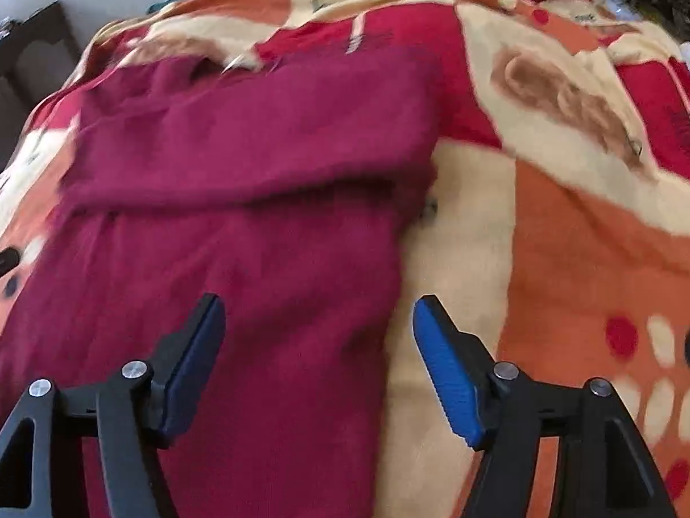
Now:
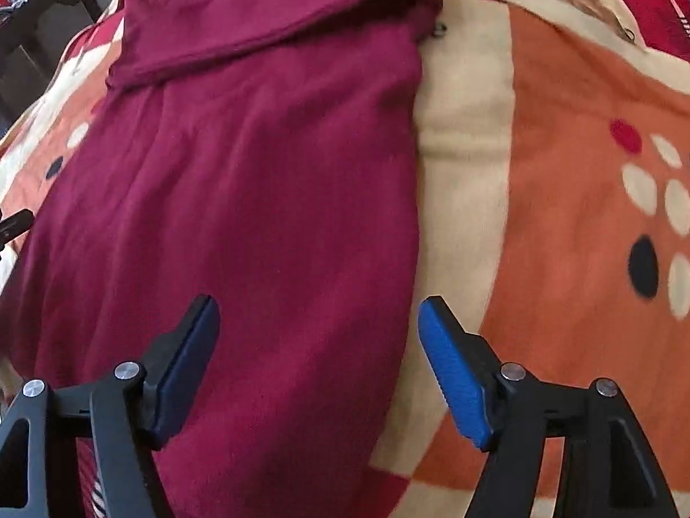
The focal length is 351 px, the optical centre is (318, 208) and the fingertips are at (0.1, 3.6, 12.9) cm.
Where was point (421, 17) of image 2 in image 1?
[408, 202]
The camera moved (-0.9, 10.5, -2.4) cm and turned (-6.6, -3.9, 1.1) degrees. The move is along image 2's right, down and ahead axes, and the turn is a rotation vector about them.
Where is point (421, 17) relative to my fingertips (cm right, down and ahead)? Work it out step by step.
In image 1: (408, 202)
Lens distortion: too large to triangulate
Depth: about 21.3 cm
Right of the camera: about 7.3 cm
Down from the camera: about -13.4 cm
From the fingertips = (right, down, depth) - fingertips = (7.3, -13.4, 21.3) - (0.1, 3.6, 12.9) = (7.2, -17.0, 8.4) cm
Between the fingers? no
